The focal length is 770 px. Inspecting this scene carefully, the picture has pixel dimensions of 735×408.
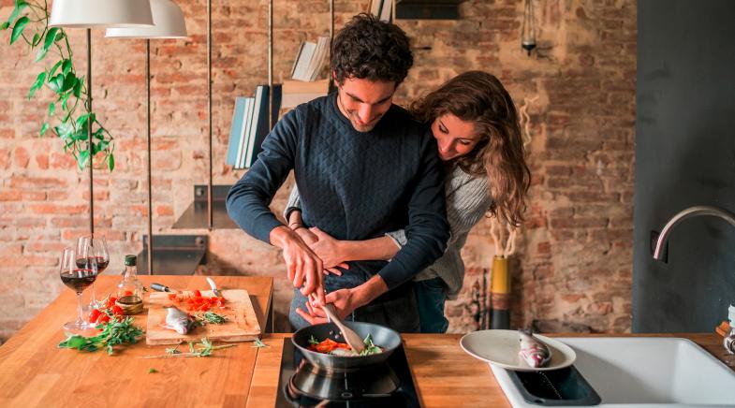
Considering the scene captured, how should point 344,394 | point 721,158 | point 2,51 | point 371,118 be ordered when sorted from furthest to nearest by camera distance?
point 2,51 > point 721,158 > point 371,118 > point 344,394

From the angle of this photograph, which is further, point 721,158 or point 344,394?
point 721,158

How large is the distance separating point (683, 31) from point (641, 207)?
0.76 m

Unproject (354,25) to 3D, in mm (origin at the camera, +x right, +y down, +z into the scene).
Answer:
(-34, -466, 2000)

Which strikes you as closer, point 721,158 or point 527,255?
point 721,158

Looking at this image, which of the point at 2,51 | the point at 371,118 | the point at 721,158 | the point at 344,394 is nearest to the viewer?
the point at 344,394

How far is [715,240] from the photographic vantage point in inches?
102

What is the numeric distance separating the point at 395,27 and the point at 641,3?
5.11 feet

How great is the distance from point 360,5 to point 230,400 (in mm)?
3067

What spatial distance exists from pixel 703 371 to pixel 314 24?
2984 millimetres

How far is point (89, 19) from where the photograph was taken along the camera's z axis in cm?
216

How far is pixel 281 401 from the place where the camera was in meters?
1.58

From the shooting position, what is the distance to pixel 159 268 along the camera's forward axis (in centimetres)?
389

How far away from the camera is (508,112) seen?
2.18m

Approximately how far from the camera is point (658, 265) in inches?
121

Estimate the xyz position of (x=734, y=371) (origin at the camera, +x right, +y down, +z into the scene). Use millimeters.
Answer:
(873, 397, 1822)

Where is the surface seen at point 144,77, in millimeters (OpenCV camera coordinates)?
(-1242, -707, 4270)

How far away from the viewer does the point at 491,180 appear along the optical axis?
2209 millimetres

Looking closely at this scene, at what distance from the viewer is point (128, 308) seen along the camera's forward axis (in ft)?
7.14

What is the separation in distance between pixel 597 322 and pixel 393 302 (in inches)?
110

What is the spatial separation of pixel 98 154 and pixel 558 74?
263 centimetres

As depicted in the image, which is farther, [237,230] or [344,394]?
[237,230]

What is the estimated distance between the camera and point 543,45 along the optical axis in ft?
14.4
